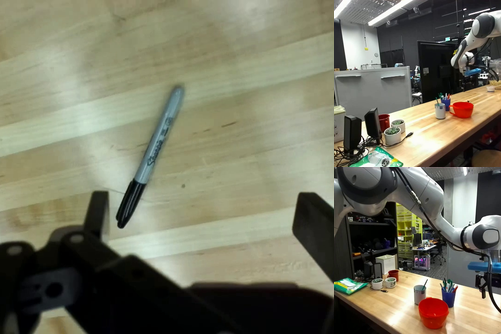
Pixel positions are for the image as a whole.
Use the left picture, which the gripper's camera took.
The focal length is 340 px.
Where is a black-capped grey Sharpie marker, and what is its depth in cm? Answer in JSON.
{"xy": [151, 155], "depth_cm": 28.2}
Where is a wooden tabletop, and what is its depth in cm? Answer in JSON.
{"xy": [283, 153], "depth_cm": 27.1}
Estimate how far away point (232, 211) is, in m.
0.293
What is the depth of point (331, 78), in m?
0.251
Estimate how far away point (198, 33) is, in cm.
25.5
